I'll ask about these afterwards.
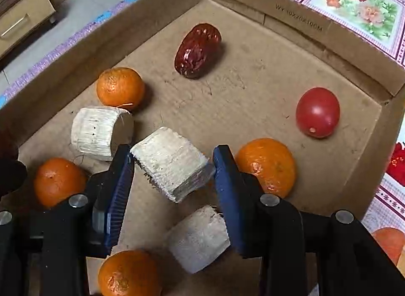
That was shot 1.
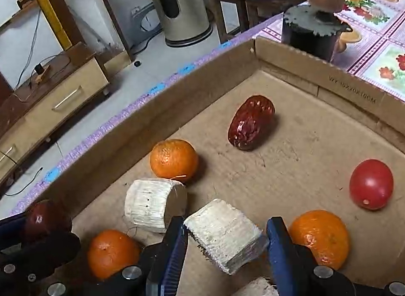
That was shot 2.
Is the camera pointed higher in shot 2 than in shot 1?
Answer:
Yes
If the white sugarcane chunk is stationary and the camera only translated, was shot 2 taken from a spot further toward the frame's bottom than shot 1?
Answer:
No
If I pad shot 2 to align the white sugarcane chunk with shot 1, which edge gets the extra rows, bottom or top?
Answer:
Bottom
